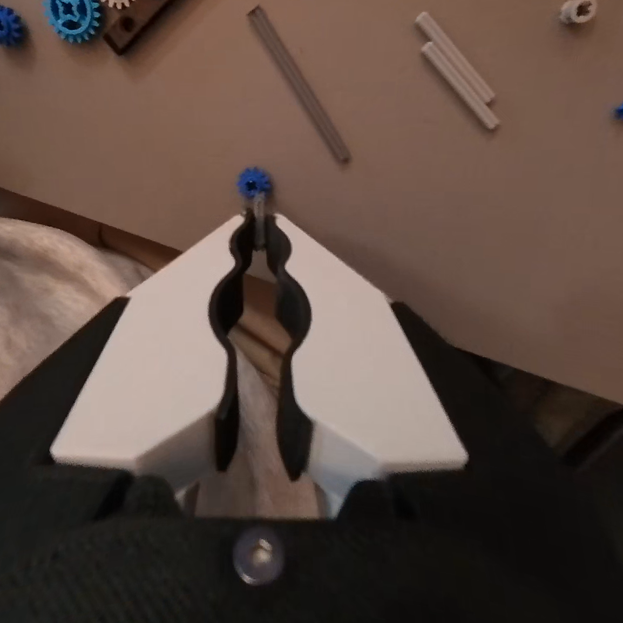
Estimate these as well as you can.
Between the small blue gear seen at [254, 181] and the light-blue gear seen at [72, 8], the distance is 9.1 cm.
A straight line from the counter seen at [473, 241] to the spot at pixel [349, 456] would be 14.3 cm long.
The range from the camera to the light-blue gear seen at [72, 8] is 13.5 cm.
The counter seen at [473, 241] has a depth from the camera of 18.9 cm.
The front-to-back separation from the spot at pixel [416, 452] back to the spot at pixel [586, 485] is 18.9 cm.
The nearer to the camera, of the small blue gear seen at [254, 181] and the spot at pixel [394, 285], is the small blue gear seen at [254, 181].
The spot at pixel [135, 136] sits 16.4 cm from the camera.
